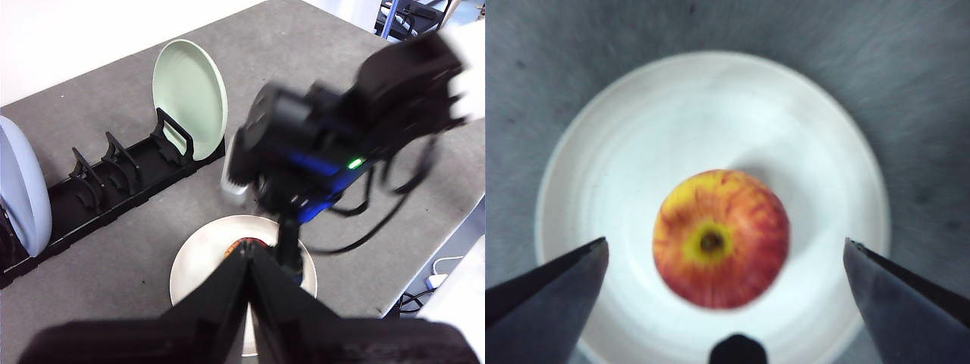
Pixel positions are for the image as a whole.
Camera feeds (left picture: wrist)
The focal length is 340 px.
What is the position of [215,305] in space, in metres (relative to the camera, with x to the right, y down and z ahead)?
(-0.008, 0.030, 0.085)

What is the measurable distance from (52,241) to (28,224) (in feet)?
0.148

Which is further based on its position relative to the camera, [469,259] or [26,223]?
[469,259]

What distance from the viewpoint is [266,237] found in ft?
1.790

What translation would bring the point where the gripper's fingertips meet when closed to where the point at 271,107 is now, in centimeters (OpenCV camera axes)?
(1.7, -8.1, 11.4)

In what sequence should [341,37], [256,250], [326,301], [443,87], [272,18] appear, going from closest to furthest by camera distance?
[256,250]
[443,87]
[326,301]
[341,37]
[272,18]

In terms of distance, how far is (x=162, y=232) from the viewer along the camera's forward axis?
1.801ft

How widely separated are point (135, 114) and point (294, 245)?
1.709ft

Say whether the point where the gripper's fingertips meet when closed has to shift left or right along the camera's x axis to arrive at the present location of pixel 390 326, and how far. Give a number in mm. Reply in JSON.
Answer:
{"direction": "right", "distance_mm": 23}

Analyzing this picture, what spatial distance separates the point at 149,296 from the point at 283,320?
452 millimetres

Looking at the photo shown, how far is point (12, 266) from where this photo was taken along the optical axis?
0.483m

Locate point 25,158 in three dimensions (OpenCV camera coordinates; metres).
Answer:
(-0.259, -0.029, 0.402)

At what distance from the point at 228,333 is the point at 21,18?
79.8cm

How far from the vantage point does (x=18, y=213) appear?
51.6cm

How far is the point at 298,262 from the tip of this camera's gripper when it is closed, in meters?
0.221

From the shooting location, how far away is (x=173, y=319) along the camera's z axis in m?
0.076

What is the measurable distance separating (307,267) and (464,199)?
0.324m

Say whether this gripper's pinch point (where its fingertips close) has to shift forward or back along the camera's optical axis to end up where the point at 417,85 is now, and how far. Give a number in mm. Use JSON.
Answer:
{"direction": "forward", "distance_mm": 91}

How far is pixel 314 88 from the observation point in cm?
27.2

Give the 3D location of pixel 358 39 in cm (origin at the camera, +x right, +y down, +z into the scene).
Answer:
(30.2, -39.2, 94.4)

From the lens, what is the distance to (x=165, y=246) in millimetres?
533

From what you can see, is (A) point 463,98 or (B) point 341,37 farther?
(B) point 341,37

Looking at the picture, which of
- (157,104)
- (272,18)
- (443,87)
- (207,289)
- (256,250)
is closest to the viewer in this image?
(207,289)

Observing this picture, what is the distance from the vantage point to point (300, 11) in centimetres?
103.9

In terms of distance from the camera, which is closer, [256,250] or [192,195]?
[256,250]

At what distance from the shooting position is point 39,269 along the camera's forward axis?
504 mm

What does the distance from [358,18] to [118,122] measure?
4.178ft
